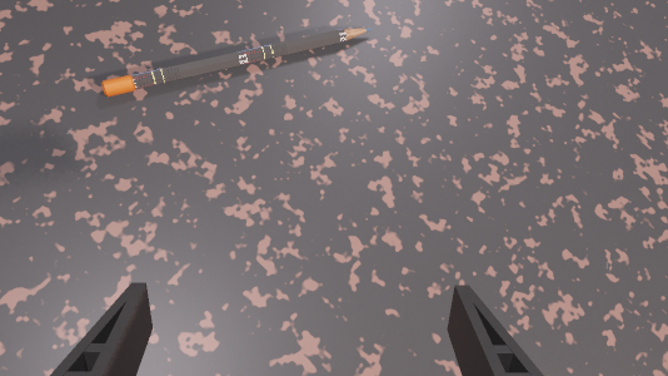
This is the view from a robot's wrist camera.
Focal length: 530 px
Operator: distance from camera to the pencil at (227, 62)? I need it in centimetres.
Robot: 27.6 centimetres
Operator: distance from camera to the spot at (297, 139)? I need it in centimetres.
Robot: 27.4 centimetres
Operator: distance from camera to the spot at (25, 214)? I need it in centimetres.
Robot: 23.5 centimetres
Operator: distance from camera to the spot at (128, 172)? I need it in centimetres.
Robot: 25.1 centimetres
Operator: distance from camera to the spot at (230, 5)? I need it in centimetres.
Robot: 29.8 centimetres
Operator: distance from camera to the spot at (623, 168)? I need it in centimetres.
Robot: 30.6 centimetres
